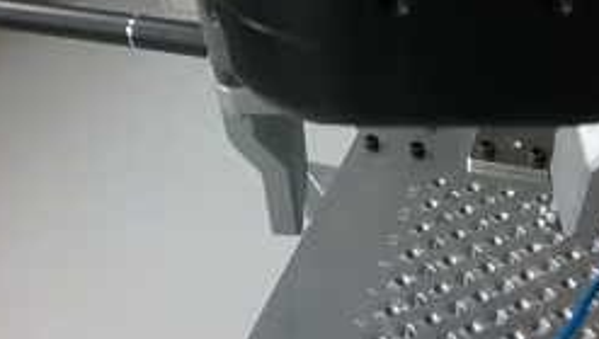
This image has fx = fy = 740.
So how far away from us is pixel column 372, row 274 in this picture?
roughly 37.8 centimeters
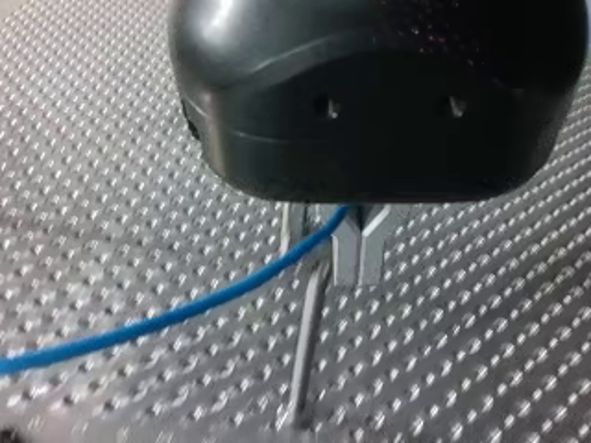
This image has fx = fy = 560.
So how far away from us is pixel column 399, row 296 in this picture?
roughly 35.5 centimeters
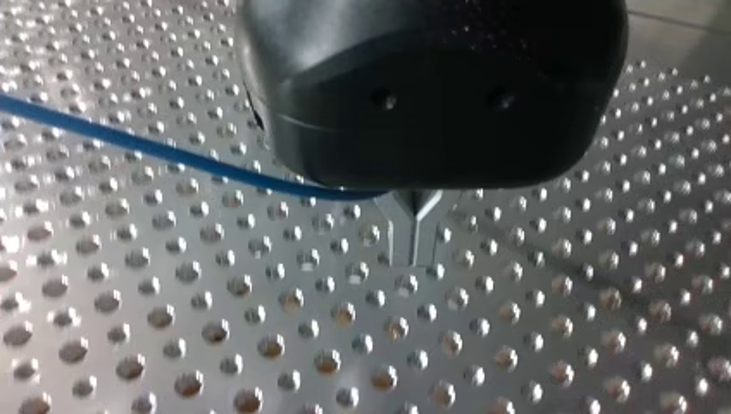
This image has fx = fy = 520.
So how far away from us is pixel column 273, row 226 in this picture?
roughly 21.5 centimeters
